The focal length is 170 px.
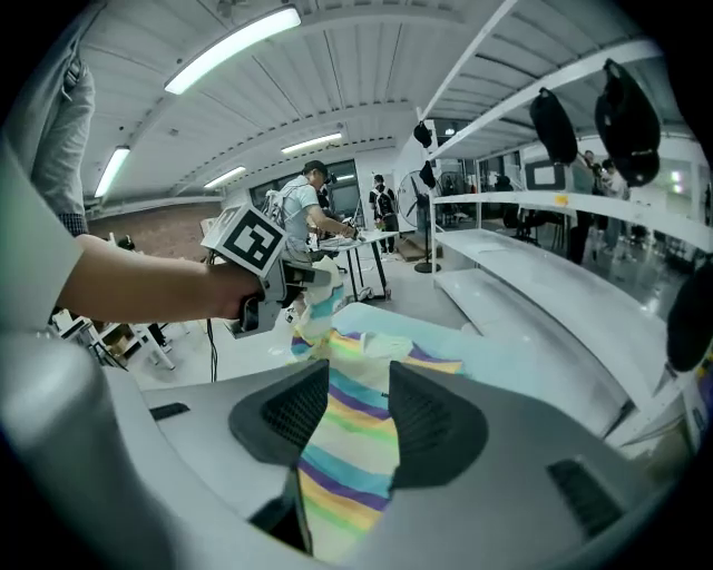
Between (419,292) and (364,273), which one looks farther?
(364,273)

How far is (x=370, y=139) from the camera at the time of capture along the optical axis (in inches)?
145.20

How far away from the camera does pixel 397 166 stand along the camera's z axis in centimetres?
394.5

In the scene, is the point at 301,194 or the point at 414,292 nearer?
the point at 301,194

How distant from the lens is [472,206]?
435.9cm

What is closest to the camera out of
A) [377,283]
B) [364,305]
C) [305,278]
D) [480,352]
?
[305,278]

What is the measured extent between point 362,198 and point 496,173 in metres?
4.413

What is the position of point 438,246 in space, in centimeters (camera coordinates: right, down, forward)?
(144.0, -62.2, 283.3)

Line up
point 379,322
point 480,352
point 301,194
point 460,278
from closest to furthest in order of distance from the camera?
point 480,352 → point 379,322 → point 301,194 → point 460,278

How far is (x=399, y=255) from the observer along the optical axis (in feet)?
10.892

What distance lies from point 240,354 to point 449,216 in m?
5.450

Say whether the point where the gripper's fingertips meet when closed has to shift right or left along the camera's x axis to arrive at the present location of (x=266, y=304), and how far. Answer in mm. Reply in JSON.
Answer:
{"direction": "left", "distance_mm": 116}

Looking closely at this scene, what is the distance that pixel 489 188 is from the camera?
404.6cm

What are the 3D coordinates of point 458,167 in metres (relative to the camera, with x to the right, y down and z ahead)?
(2.952, -3.358, 3.980)

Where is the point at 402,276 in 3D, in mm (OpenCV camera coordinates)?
(645, -65, 2398)

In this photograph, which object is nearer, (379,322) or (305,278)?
(305,278)

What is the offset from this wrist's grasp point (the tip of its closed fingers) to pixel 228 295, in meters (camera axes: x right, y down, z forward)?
(-0.150, -0.035, 0.068)

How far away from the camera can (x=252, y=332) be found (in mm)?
200

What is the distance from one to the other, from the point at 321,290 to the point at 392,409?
0.212m

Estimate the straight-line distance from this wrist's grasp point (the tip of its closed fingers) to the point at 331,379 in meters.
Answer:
0.304

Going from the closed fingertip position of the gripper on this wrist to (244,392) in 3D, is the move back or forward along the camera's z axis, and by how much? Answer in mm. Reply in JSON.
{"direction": "back", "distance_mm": 51}

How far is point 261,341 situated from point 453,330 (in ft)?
5.813

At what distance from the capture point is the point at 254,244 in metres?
0.170

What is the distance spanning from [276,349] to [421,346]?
144.4cm

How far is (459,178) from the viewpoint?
4019 mm

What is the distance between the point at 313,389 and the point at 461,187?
5733 millimetres

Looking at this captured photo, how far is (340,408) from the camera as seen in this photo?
291 millimetres
